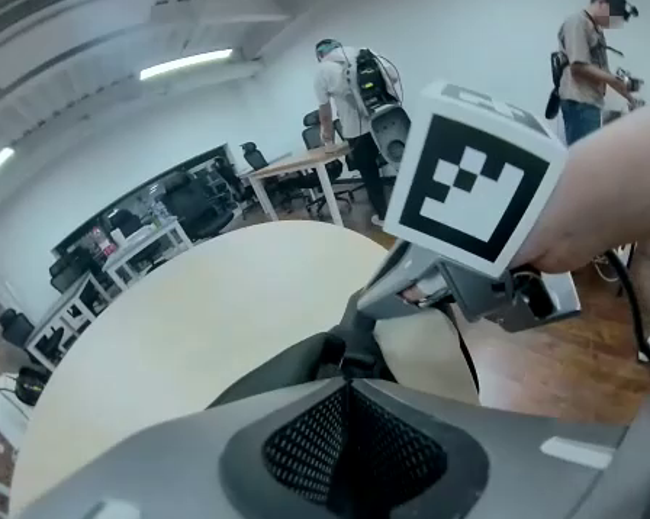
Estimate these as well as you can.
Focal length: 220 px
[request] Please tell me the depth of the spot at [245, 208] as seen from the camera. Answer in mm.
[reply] 4225 mm
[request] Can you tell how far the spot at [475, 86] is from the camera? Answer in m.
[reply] 1.584 m
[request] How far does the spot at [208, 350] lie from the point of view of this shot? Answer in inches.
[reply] 10.6 in
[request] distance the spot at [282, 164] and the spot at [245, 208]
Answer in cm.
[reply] 245.0 cm
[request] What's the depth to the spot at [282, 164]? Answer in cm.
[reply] 205.9 cm
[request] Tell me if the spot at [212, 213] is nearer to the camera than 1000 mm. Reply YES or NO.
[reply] NO
